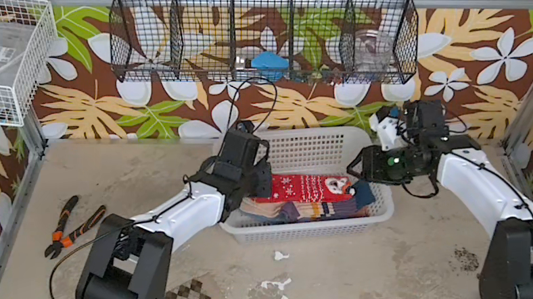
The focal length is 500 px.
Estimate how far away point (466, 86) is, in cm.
114.1
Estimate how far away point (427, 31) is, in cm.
102.5
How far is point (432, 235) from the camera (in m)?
1.064
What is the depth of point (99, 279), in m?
0.599
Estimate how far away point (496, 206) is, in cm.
62.9
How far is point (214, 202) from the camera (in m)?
0.747
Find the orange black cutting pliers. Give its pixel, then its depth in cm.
(99, 212), 107.4 cm
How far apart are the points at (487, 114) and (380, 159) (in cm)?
45.9
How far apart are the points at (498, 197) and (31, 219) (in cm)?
92.6
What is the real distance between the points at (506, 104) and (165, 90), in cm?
81.2
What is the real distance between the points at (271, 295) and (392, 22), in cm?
58.7
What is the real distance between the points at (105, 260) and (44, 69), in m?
0.672
